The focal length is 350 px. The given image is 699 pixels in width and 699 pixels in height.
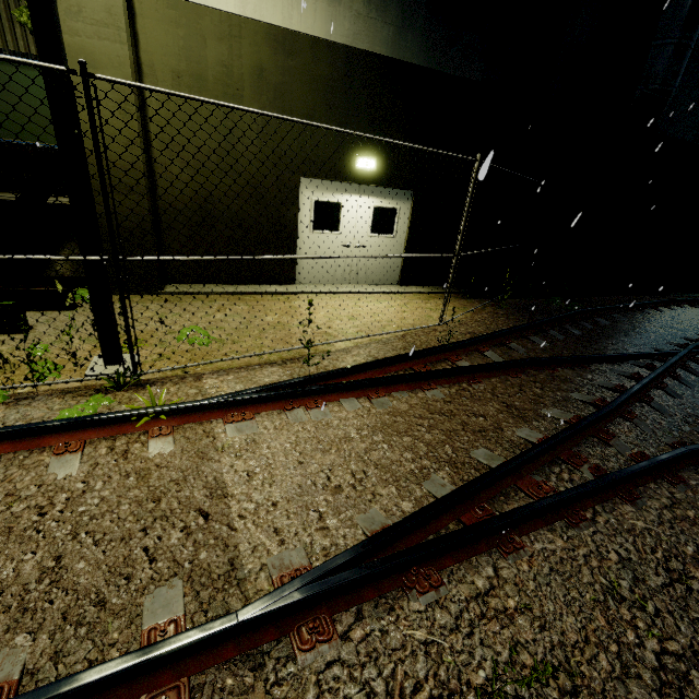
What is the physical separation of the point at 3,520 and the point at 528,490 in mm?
3985

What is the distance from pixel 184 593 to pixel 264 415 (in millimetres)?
1798

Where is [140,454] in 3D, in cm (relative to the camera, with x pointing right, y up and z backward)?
(-182, -92, -304)

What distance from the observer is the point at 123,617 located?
194 cm

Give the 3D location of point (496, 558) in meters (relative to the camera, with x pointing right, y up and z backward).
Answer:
(1.05, -1.49, -2.49)

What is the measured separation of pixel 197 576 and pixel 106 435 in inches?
66.8

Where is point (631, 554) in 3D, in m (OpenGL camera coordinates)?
(2.17, -1.57, -2.68)

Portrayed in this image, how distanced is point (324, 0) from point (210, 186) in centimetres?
413

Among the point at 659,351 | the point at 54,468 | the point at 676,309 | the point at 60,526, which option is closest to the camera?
the point at 60,526

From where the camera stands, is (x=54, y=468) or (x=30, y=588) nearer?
(x=30, y=588)

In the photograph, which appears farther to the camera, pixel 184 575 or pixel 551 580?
pixel 551 580

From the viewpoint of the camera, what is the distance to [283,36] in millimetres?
6707

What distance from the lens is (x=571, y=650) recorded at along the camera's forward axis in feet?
6.83

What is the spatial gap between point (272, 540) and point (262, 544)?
2.8 inches

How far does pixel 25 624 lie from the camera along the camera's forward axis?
1875mm

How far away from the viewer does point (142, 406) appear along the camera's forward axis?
3635 millimetres

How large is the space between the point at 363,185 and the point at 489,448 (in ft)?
23.3

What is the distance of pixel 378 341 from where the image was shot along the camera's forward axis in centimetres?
618

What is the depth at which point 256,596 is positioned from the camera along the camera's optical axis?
210 cm

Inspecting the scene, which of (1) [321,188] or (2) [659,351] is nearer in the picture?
(2) [659,351]

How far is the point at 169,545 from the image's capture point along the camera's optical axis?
2.34 m

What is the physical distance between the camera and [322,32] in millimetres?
6895

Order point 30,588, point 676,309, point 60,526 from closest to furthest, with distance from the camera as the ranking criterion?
point 30,588
point 60,526
point 676,309
